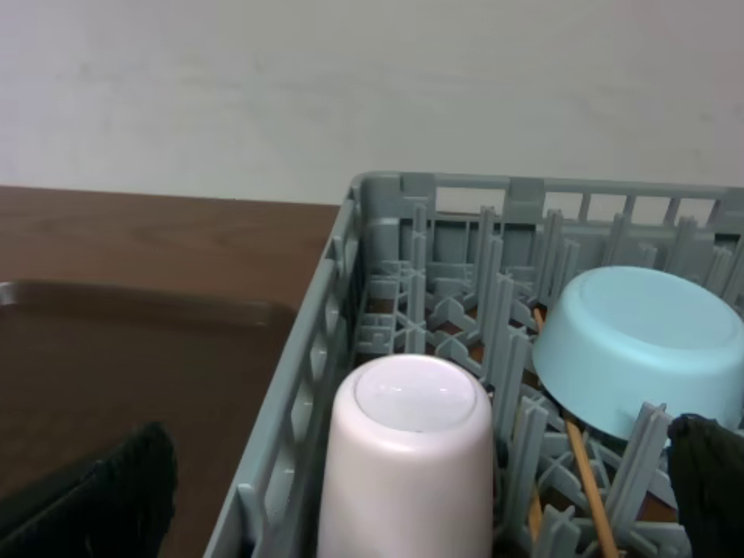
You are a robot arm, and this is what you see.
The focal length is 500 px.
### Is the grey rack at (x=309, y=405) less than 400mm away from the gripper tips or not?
yes

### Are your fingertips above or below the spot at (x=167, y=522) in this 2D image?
above

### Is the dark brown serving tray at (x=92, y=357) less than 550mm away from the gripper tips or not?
yes

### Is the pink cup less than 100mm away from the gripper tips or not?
yes

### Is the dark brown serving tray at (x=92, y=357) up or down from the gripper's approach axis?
down

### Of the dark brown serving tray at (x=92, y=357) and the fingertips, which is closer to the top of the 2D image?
the dark brown serving tray at (x=92, y=357)

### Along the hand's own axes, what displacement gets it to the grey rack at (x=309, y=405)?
left: 50mm, down: 87mm, forward: 123mm

